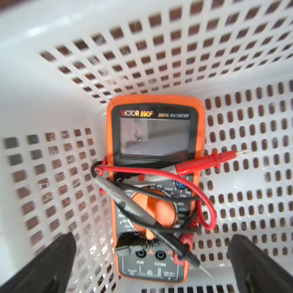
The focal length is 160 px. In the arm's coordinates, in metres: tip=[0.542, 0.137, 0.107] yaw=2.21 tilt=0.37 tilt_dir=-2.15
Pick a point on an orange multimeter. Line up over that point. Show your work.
Orange multimeter: at (155, 188)
Spot straight below the gripper: (157, 210)
Gap right in the picture ≈ -0.002 m
Gap up in the picture ≈ 0.015 m
Picture right, in the arm's axes = (cos(yaw), sin(yaw)) = (cos(2.21), sin(2.21)) = (-0.597, 0.803)
Picture up, in the arm's axes = (-sin(yaw), cos(yaw)) = (-0.803, -0.597)
Move = gap right × picture right + gap up × picture up = -0.002 × (-0.597, 0.803) + 0.015 × (-0.803, -0.597) = (-0.011, -0.011) m
Goal = tip + move = (0.542, 0.137) + (-0.011, -0.011) = (0.531, 0.126) m
Length of the move = √((-0.011)² + (-0.011)²) = 0.016 m
Lined up before the move (within 0.02 m)? 0.016 < 0.02, so yes
